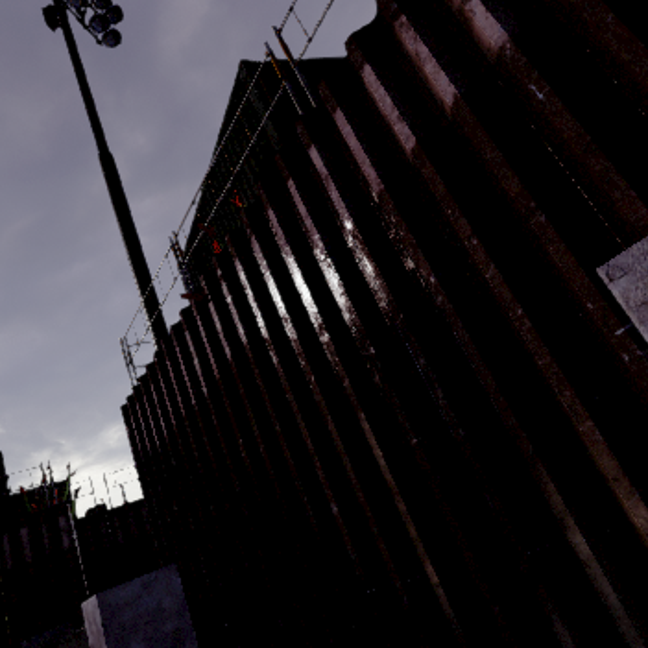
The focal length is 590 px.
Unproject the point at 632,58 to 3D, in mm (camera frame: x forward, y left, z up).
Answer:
(3158, -1638, 1439)

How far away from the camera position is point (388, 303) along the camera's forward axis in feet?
16.5

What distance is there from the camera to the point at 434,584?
5229mm

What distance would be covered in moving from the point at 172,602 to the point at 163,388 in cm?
531

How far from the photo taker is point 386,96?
4.58 m

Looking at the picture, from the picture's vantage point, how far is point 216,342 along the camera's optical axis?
7.95m

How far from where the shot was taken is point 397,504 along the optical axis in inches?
213

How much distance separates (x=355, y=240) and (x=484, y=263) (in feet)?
4.43

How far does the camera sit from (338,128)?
5.26 metres

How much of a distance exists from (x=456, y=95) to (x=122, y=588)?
4242 mm

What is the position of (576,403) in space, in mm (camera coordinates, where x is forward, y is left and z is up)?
(3883, -1505, -435)

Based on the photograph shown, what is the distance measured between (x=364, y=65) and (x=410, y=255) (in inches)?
63.9

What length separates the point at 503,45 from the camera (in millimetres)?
3708

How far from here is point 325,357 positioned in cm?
609

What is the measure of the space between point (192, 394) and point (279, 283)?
3.04 meters

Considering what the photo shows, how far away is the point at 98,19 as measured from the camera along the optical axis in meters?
14.8

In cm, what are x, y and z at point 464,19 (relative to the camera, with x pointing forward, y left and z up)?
(398, -98, 215)
